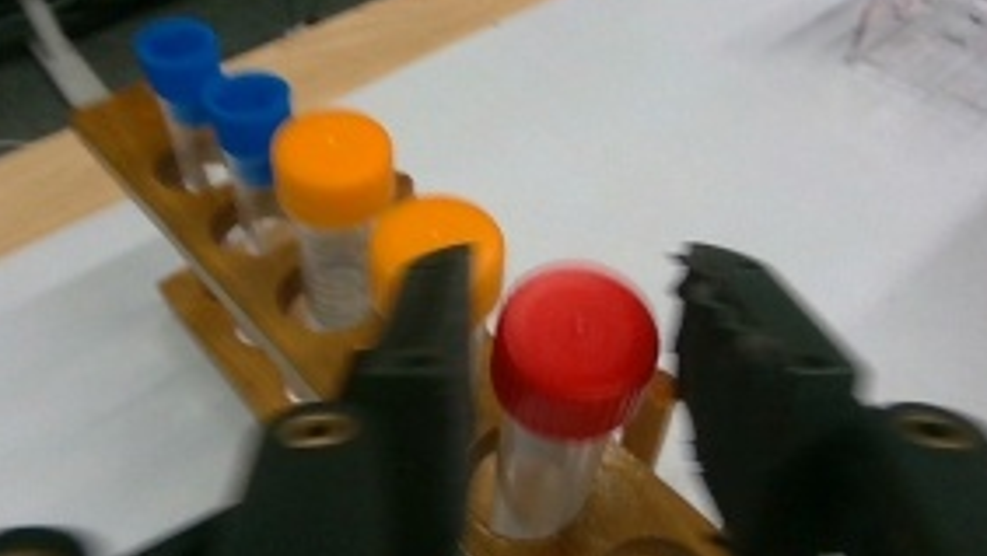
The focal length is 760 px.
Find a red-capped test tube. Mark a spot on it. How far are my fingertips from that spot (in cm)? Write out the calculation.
Where the fingertips would meet: at (572, 335), depth: about 11.4 cm
Red-capped test tube: at (575, 326), depth: about 8.5 cm
Ahead = object depth - fingertip depth = 8.5 - 11.4 = -2.9 cm
Right of the fingertips: about -0.2 cm
Down from the fingertips: about -0.3 cm
Distance = sqrt(ahead^2 + right^2 + down^2) = sqrt((-2.9)^2 + (-0.2)^2 + (-0.3)^2) = 2.9 cm
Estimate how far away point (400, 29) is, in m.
0.438
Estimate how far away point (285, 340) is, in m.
0.154
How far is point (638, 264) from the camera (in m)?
0.284
